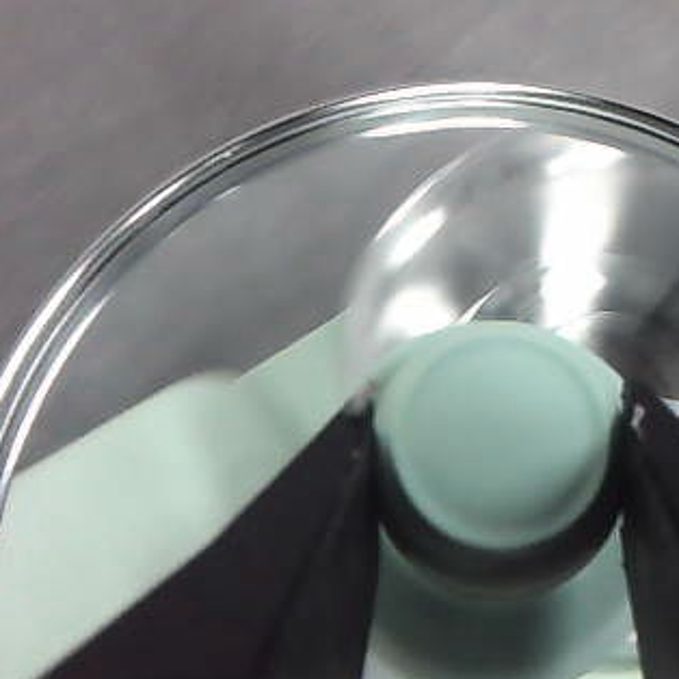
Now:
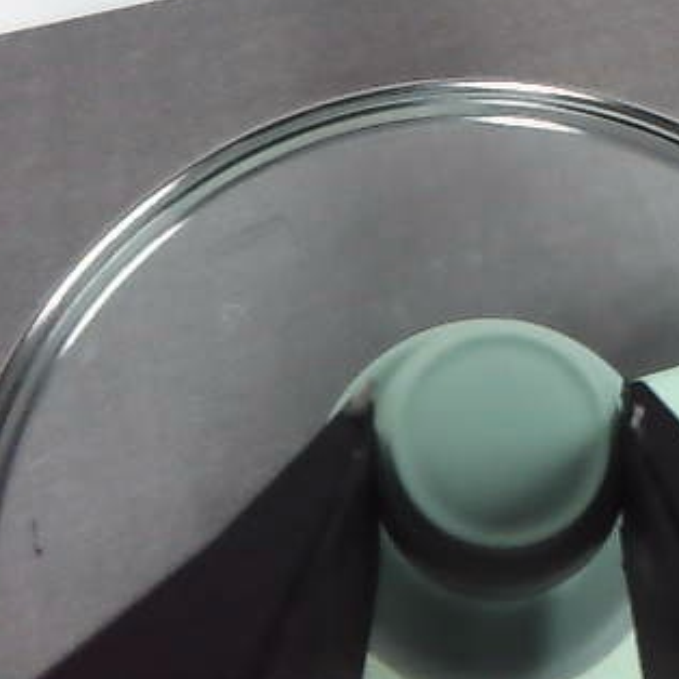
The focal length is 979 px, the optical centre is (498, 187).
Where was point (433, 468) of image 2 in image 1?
moved
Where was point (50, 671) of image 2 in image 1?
on the gripper
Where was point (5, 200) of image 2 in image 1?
out of view
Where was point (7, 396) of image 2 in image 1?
moved
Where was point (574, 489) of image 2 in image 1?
moved
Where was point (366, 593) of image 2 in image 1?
on the gripper
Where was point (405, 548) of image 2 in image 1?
on the gripper
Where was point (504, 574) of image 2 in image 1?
on the gripper
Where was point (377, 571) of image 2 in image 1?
on the gripper
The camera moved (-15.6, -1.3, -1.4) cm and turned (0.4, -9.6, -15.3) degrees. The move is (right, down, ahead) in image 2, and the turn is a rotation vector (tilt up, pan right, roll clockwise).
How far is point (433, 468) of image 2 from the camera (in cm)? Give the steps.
In image 1: it moved, so can't triangulate
Estimated depth: about 10.4 cm
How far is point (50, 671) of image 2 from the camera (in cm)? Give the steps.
In image 1: it moves with the camera, so can't triangulate
Estimated depth: about 7.2 cm
